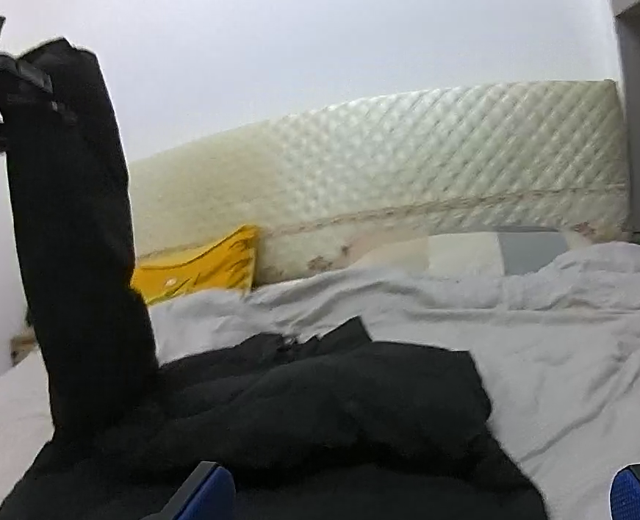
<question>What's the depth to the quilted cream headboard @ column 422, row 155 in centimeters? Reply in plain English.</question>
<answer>The quilted cream headboard @ column 422, row 155 has a depth from the camera of 129.2 cm.</answer>
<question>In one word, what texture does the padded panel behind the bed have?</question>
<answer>Quilted</answer>
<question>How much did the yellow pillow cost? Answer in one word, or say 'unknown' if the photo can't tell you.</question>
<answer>Unknown</answer>
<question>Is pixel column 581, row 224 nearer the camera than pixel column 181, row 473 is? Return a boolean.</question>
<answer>False</answer>
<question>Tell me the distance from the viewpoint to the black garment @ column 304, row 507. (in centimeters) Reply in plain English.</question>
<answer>The camera sees the black garment @ column 304, row 507 at a depth of 34.3 cm.</answer>
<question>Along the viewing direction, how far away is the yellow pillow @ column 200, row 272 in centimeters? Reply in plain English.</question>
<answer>Relative to the camera, the yellow pillow @ column 200, row 272 sits at a depth of 132.5 cm.</answer>
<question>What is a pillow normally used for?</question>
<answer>It is normally used to support the head while someone rests or sleeps.</answer>
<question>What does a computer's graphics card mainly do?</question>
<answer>It mainly renders the images and video that are shown on the screen.</answer>
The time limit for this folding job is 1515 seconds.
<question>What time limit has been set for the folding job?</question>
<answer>The time limit is 1515 seconds.</answer>
